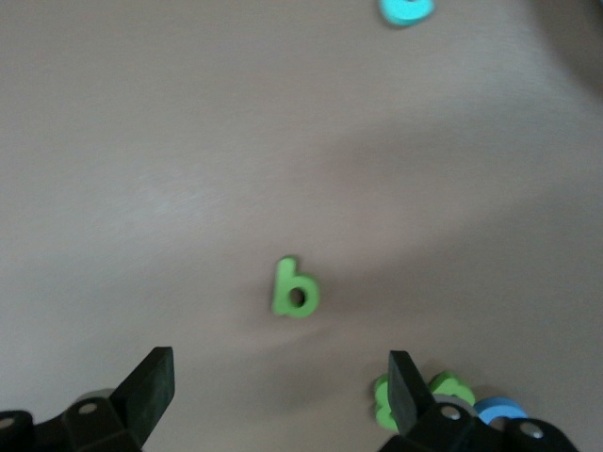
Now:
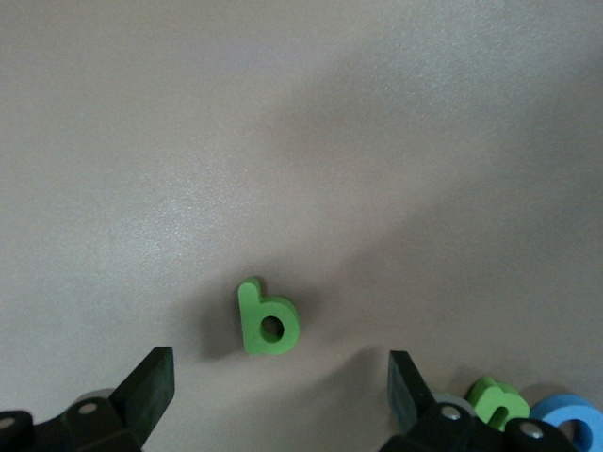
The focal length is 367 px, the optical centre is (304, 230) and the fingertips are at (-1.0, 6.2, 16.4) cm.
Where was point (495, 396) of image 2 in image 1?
[450, 386]
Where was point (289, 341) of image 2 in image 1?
[308, 309]
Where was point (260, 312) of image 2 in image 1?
[291, 283]
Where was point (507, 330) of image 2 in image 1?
[473, 339]
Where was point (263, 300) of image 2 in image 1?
[295, 275]
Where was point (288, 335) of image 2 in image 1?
[308, 305]
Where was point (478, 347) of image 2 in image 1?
[448, 347]
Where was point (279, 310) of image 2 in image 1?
[306, 284]
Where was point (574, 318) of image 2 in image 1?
[524, 342]
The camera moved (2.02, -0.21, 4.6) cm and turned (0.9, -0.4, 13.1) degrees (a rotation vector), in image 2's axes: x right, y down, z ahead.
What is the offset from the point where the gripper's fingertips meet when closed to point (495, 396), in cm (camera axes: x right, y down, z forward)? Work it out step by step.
Same point in image 1: (450, 386)
Lens distortion: small
Without the rotation = (450, 386) rotated by (-0.9, 0.4, -13.1) degrees = (486, 355)
Disparity in y = 355 - 396 = -41 px
Pixels from centre = 355 - 230 = 125 px
Depth = (focal length * move down - pixels from centre * move ahead) / disparity = (367 * (-0.21) - 125 * 4.6) / (-41) = (-77.07 - 575) / (-41) = -652.07 / (-41) = 15.9 cm
Right of the camera: about 8.4 cm
Down from the camera: about 7.3 cm
From the fingertips = (right, down, depth) - fingertips = (8.4, 7.3, 15.9) - (-1.0, 6.2, 16.4) = (9.4, 1.1, -0.5) cm
Between the fingers? no
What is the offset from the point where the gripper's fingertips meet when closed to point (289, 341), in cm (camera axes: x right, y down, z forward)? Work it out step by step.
Same point in image 1: (308, 309)
Lens distortion: small
Without the rotation = (308, 309) rotated by (-0.9, 0.4, -13.1) degrees = (329, 312)
Disparity in x = 329 - 289 = 40 px
Pixels from centre = 329 - 304 = 25 px
Depth = (focal length * move right - pixels from centre * move ahead) / disparity = (367 * 2.02 - 25 * 4.6) / 40 = (741.34 - 115) / 40 = 626.34 / 40 = 15.7 cm
Right of the camera = (x - centre x) * depth / focal length = (289 - 304) * 15.7 / 367 = -0.6 cm
Down from the camera = (y - centre y) * depth / focal length = (341 - 230) * 15.7 / 367 = 4.7 cm
From the fingertips = (right, down, depth) - fingertips = (-0.6, 4.7, 15.7) - (-1.0, 6.2, 16.4) = (0.4, -1.5, -0.7) cm
Between the fingers? maybe
